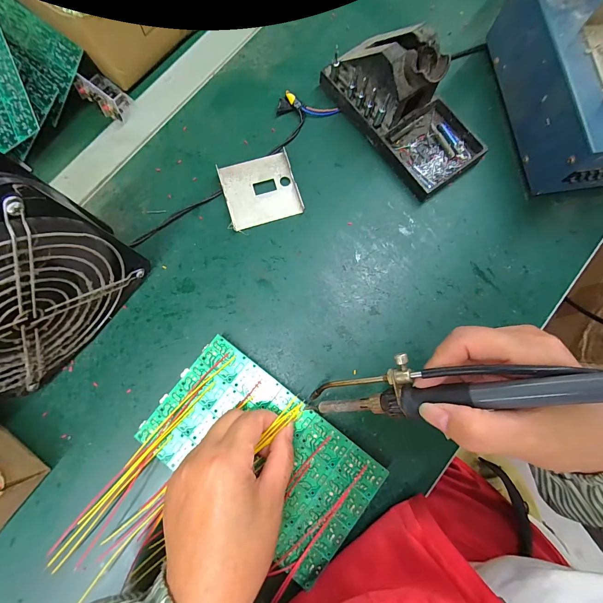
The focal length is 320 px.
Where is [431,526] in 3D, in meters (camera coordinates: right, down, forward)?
(0.087, 0.151, 0.215)

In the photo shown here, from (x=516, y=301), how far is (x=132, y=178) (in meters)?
0.383

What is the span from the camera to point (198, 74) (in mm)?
339

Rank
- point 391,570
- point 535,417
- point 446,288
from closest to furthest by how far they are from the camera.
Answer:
point 535,417
point 391,570
point 446,288

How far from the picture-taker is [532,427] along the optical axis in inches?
6.44

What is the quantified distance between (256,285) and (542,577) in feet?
0.888

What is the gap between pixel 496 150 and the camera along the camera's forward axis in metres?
0.325

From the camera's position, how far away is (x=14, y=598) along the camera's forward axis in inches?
9.83

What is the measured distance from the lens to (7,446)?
25.0cm

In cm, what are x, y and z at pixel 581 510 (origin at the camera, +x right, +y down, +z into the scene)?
(17.3, 12.9, 19.7)

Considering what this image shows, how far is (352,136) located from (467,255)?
0.163 metres

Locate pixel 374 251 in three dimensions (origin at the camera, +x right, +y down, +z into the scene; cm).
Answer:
(6.8, -4.6, 29.8)

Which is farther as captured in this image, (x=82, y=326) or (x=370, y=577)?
(x=82, y=326)

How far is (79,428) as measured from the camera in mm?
271

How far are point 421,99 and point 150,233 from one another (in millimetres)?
287

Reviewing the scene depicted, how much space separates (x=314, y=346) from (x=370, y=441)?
0.300ft

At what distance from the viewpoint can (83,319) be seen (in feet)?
0.841

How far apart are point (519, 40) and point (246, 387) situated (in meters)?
0.401

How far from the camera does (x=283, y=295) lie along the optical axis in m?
0.291

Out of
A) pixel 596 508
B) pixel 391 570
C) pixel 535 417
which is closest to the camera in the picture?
pixel 535 417

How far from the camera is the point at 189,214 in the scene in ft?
1.003

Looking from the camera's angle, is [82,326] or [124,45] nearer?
[82,326]

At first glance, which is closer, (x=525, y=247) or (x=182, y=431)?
(x=182, y=431)
